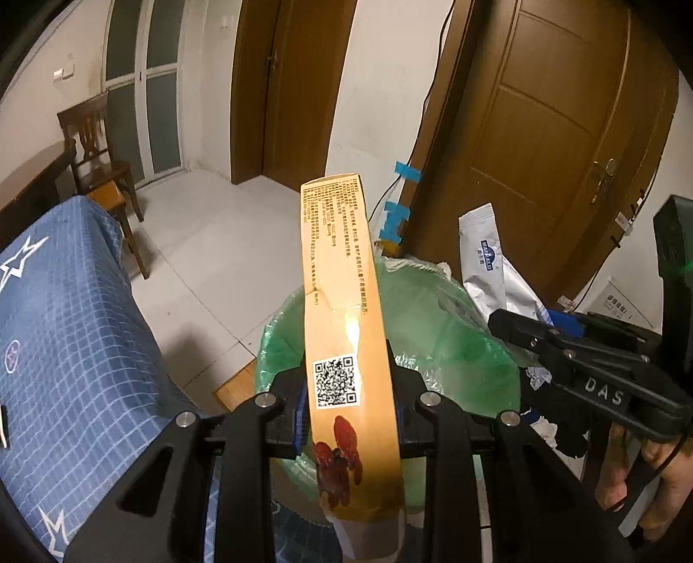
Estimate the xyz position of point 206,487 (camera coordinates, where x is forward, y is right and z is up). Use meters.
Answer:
(0.051, -0.041, -0.057)

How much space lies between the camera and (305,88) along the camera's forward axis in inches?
51.94

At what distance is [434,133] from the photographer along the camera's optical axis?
89.7cm

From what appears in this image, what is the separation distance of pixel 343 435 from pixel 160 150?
2.538 meters

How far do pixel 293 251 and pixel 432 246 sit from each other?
769mm

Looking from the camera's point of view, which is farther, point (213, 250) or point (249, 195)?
point (249, 195)

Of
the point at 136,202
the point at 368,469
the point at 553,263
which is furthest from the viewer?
the point at 136,202

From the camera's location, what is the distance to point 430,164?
104.4cm

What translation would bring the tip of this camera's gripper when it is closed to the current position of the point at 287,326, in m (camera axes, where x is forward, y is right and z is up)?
(0.077, -0.049, 0.002)

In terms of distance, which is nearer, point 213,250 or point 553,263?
point 553,263

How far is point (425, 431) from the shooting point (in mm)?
67

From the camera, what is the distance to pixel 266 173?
195.9 centimetres

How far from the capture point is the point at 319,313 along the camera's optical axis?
87 millimetres

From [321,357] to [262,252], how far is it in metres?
1.370

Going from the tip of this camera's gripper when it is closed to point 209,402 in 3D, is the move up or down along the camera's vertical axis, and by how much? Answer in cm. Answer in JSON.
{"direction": "down", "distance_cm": 38.3}

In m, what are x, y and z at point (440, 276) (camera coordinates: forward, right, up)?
(0.280, 0.100, 0.010)

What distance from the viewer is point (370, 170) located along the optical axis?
45.63 inches

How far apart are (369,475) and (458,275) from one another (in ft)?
4.885

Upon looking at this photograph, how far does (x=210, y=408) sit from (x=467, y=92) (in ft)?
5.423

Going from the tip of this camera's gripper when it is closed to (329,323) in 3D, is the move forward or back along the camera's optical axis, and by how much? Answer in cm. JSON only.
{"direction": "back", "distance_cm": 4.6}

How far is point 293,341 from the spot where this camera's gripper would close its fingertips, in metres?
0.093

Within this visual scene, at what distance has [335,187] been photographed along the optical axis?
108mm

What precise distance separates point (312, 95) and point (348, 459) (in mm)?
1774

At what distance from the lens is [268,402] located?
0.245 feet

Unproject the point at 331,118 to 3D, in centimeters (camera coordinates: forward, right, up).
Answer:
(110.5, -8.4, 81.1)

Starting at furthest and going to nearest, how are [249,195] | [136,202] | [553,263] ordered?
1. [249,195]
2. [136,202]
3. [553,263]

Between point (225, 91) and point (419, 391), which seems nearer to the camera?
point (419, 391)
